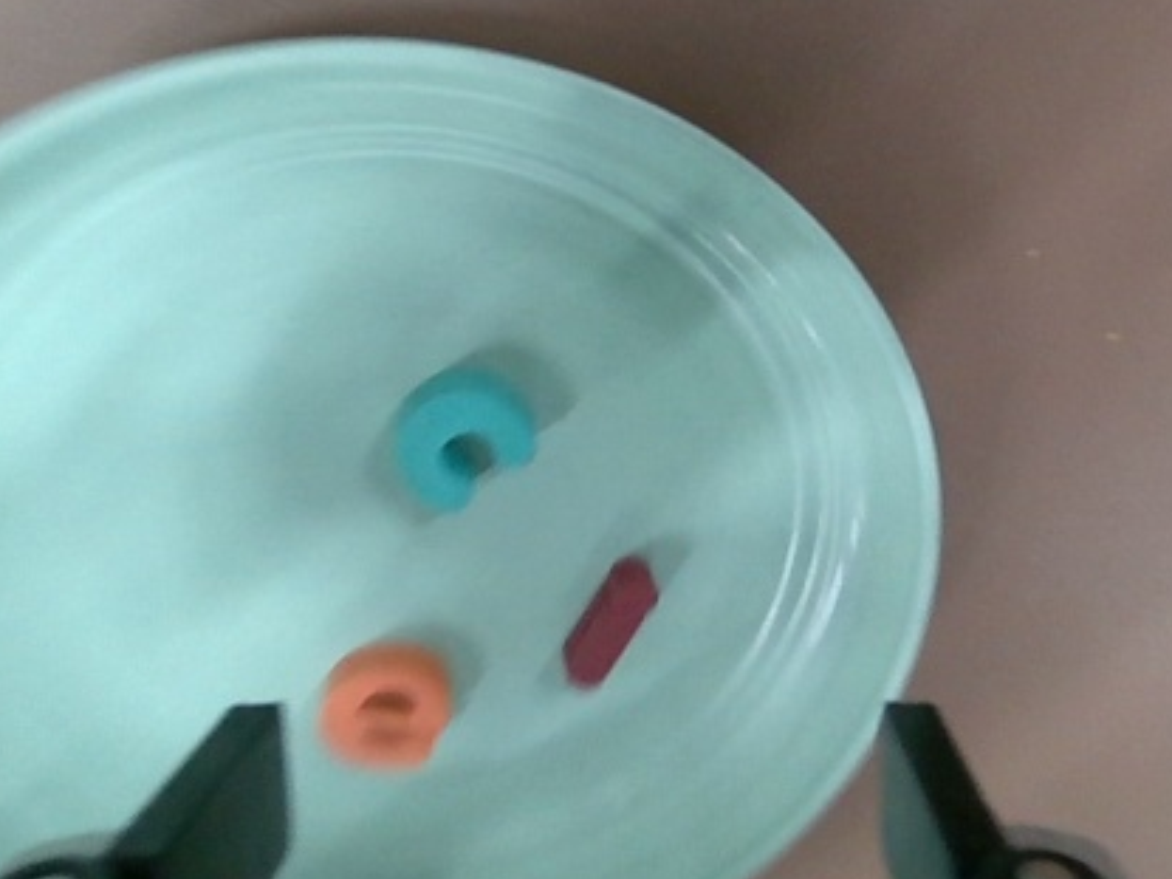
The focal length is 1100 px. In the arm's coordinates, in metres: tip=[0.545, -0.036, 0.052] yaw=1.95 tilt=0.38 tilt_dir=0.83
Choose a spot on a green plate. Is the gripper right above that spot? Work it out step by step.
Green plate: pixel (72, 484)
Going straight down, the gripper lands at: (556, 544)
Error right in the picture ≈ -0.082 m
Error up in the picture ≈ 0.025 m
Picture right, in the arm's axes = (cos(yaw), sin(yaw)) = (cos(1.95), sin(1.95)) = (-0.370, 0.929)
Picture up, in the arm's axes = (-sin(yaw), cos(yaw)) = (-0.929, -0.370)
Move = error right × picture right + error up × picture up = -0.082 × (-0.370, 0.929) + 0.025 × (-0.929, -0.370) = (0.007, -0.085) m
New position = tip + move = (0.545, -0.036) + (0.007, -0.085) = (0.552, -0.121) m
Distance to move = √(0.007² + (-0.085)²) = 0.085 m
Lined up (within 0.02 m)? 0.085 ≥ 0.02, so no
